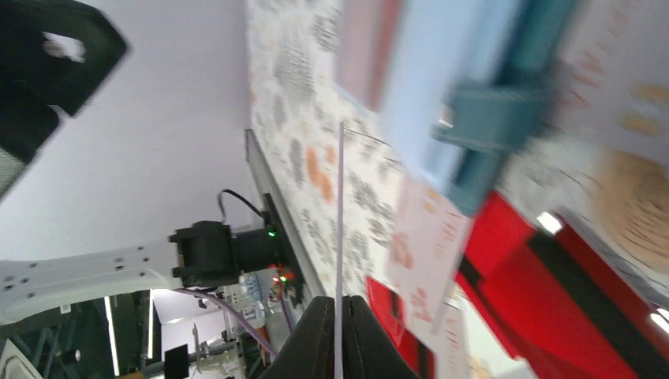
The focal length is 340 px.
Is the surface at (608, 97) further away from the camera than the surface at (150, 31)? (Y/N) N
Is the surface at (540, 43) further away from the camera than the surface at (446, 271)? (Y/N) N
Is the surface at (217, 154) further away from the camera than the surface at (293, 131)? (Y/N) Y
How far does the surface at (157, 113) lie from the point of view of this shot? (Unit: centimeters) A rough figure will do. Just the number. 65
